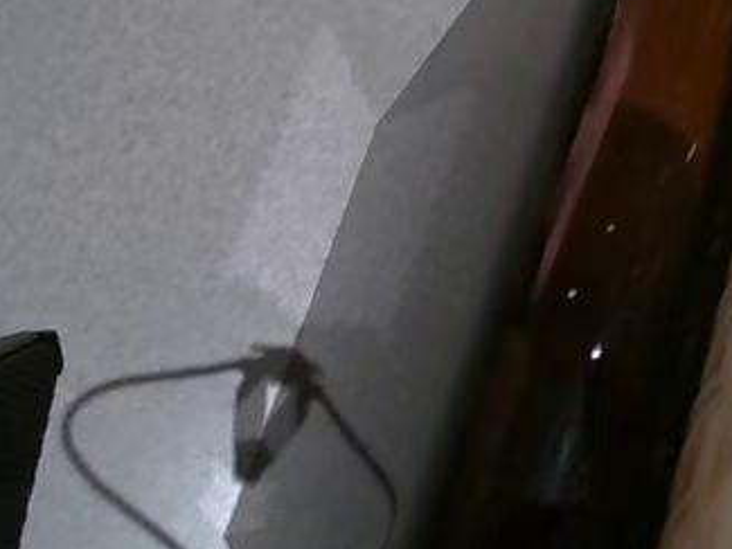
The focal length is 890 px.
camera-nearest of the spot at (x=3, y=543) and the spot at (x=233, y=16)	spot at (x=3, y=543)
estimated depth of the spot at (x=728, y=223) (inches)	7
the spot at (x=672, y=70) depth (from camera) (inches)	7
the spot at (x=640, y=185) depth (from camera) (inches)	7
